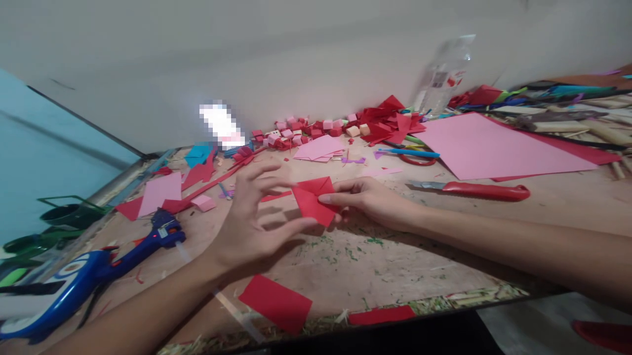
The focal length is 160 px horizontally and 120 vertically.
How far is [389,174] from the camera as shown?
1.058 ft

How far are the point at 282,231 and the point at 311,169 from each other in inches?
9.01

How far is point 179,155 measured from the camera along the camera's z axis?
0.537 m

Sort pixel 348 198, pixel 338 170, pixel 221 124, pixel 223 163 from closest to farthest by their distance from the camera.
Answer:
1. pixel 348 198
2. pixel 338 170
3. pixel 223 163
4. pixel 221 124

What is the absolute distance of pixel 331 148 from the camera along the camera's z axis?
1.382 feet

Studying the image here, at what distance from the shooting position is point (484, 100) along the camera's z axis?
45.7 centimetres

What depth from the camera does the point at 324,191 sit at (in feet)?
0.741

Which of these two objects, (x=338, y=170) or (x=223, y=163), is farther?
(x=223, y=163)

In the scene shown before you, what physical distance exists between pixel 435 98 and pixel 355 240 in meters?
0.548

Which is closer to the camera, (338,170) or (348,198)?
(348,198)

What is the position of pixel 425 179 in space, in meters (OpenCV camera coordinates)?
(0.212, 0.002, 0.300)

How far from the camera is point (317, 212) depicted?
8.54 inches

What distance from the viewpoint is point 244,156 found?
1.463 feet

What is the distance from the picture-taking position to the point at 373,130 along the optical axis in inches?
17.53

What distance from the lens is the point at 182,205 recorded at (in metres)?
0.321

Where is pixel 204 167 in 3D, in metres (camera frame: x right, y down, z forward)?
(-0.312, -0.040, 0.438)

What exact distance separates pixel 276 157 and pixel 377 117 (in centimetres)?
33.9

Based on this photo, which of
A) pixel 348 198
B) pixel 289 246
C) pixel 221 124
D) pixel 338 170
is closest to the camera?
pixel 348 198

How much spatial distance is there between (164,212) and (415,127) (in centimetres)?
64.6

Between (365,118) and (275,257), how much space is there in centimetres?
52.0

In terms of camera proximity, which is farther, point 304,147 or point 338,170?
point 304,147

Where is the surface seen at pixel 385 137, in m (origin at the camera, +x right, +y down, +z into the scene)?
(0.191, -0.148, 0.422)

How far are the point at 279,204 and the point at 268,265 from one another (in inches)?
5.02
